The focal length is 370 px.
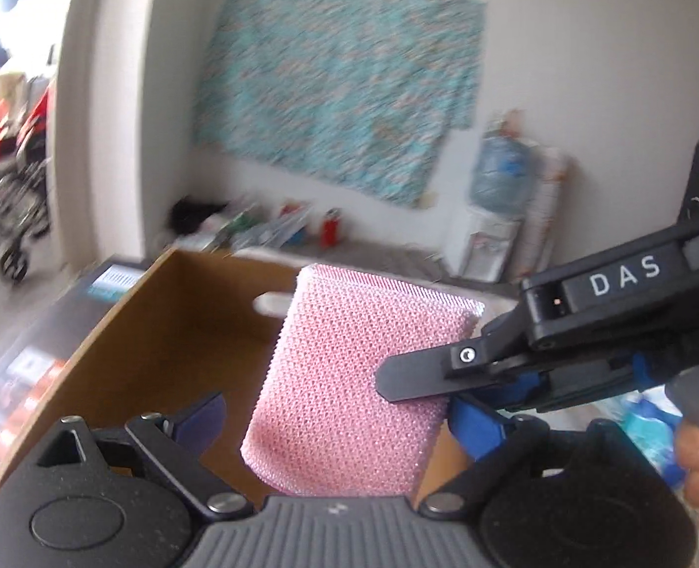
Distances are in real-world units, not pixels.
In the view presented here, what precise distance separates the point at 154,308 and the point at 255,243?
141.6 cm

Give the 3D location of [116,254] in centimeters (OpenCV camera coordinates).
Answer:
(-119.3, -17.8, 163.7)

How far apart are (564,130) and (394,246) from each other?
1.19 metres

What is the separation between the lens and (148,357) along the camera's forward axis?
340mm

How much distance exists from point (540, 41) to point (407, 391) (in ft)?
6.87

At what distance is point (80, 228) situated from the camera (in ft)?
4.92

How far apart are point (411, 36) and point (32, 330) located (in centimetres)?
185.8

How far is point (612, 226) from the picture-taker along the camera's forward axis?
72.81 inches

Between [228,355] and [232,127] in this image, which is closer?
[228,355]

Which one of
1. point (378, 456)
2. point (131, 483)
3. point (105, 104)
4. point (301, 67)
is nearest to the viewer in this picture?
point (131, 483)

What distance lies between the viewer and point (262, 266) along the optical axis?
404 millimetres

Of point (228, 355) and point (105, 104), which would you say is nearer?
point (228, 355)

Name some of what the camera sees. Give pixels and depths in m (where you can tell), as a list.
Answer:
- water dispenser (501, 209)
- open cardboard box (145, 347): 0.330 m

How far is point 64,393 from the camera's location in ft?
0.64

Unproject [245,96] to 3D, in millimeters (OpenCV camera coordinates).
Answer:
(-522, -974, 1673)

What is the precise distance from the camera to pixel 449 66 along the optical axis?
156.0 centimetres

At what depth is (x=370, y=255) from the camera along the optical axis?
1935 mm

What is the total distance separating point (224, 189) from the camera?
1937 millimetres
